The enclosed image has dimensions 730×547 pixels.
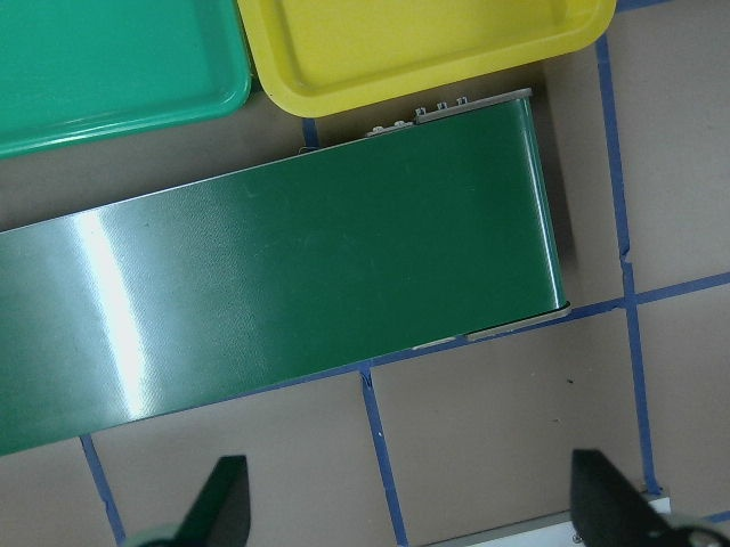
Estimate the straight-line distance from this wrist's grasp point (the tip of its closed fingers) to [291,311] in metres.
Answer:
0.221

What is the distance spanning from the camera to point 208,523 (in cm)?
11.2

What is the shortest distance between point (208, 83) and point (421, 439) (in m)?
0.344

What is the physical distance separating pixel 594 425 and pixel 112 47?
508mm

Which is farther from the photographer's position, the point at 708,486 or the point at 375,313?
the point at 708,486

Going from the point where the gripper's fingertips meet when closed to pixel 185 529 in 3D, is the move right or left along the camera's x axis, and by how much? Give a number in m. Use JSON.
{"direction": "left", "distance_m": 0.050}

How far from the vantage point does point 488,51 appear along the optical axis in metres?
0.385

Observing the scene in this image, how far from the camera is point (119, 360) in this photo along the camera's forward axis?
0.368 metres

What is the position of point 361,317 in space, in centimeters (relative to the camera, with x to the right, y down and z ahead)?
(-0.5, 3.1, 37.2)

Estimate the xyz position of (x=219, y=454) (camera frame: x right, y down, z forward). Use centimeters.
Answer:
(-12.9, 15.8, 46.2)

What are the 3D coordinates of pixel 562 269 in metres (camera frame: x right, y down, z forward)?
(0.165, -0.003, 0.449)

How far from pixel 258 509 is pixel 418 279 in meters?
0.269

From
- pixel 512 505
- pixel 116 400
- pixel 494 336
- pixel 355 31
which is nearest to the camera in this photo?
pixel 116 400

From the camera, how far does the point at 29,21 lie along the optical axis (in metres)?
0.383

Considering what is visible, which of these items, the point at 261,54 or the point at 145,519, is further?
the point at 145,519

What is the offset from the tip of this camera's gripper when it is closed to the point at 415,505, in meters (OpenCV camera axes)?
(0.033, 0.155, 0.326)

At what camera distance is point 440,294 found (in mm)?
372

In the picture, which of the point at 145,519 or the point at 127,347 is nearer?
the point at 127,347

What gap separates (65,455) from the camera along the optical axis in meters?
0.453

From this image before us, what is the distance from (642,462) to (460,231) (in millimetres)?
309

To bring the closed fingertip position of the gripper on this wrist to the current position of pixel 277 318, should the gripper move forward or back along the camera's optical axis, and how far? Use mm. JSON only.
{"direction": "forward", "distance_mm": 209}

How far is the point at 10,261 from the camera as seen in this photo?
1.152 ft

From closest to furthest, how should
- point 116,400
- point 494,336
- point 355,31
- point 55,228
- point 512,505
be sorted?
point 55,228, point 116,400, point 355,31, point 494,336, point 512,505

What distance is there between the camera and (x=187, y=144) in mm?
410

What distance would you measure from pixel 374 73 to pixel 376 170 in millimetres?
99

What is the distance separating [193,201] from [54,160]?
14.1 cm

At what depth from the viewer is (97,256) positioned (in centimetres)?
35.5
